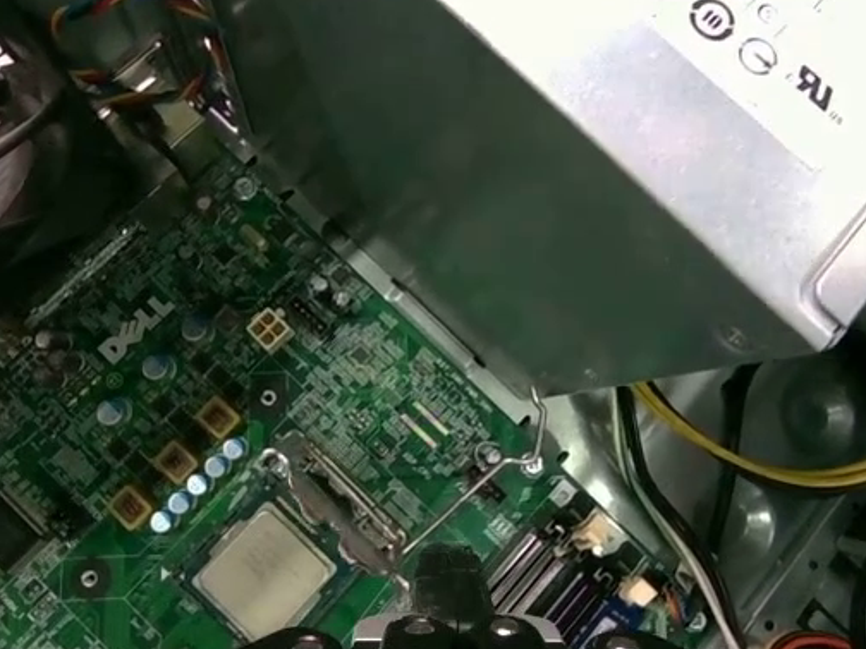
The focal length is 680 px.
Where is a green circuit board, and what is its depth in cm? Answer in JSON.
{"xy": [66, 459], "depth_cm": 20.9}
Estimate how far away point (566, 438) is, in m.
0.234
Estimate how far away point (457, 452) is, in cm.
22.1
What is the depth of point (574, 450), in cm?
23.4
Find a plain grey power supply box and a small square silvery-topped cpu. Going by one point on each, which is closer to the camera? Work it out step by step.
Plain grey power supply box: pixel (547, 151), depth ≈ 10.1 cm
Small square silvery-topped cpu: pixel (267, 570), depth ≈ 20.3 cm
Depths: 10.1 < 20.3
Closer to the camera: plain grey power supply box
